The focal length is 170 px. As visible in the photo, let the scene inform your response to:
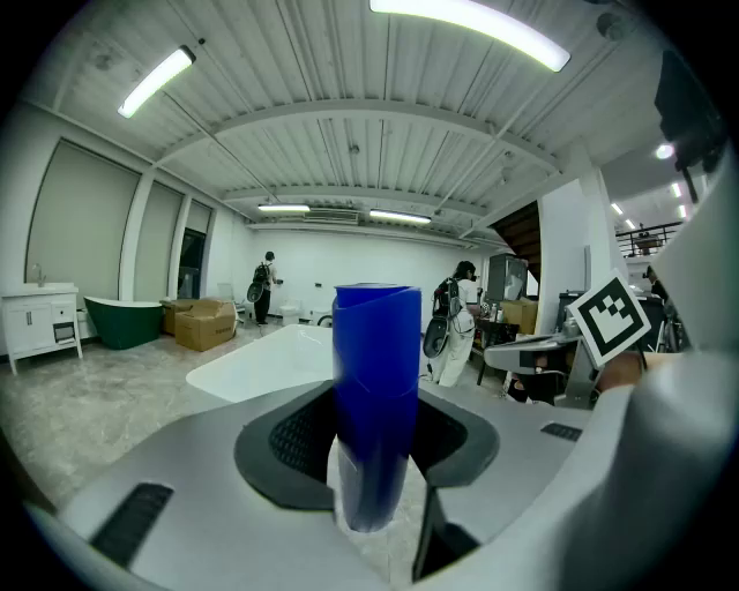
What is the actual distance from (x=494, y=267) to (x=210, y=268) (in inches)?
235.25

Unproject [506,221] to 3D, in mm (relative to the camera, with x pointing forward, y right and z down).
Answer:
(2633, 2616, -1452)

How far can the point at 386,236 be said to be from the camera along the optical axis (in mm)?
4399

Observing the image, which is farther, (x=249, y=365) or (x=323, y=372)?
(x=323, y=372)

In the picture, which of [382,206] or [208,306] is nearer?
[208,306]

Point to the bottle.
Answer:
(375, 345)

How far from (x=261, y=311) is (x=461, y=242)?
503.6 cm

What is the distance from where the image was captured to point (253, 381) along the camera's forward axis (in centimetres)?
105.4

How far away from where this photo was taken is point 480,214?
2.742m

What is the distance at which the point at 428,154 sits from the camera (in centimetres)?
183.4

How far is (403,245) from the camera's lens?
4447mm

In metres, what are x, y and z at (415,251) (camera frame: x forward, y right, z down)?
(4.441, 1.245, -1.234)

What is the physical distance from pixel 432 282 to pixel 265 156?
443.7cm

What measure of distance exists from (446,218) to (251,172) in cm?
388.5

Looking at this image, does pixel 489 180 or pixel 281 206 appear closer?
pixel 489 180

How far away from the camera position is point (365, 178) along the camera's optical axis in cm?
257.7

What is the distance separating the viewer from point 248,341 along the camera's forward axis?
2605 mm

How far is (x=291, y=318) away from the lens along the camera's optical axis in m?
3.978
